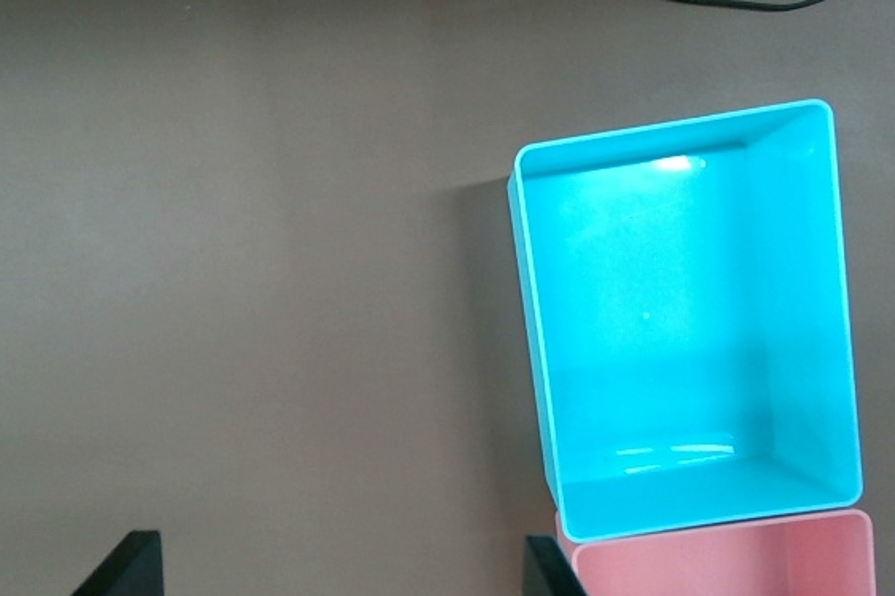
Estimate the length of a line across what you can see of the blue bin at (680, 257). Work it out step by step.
True size: about 31.6 cm
Edges: (666, 124), (719, 522)
Apparent size = sqrt((719 - 666)^2 + (522 - 124)^2) = 402 px
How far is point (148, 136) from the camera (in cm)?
57.4
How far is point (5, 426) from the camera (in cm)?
60.3
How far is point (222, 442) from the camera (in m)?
0.598
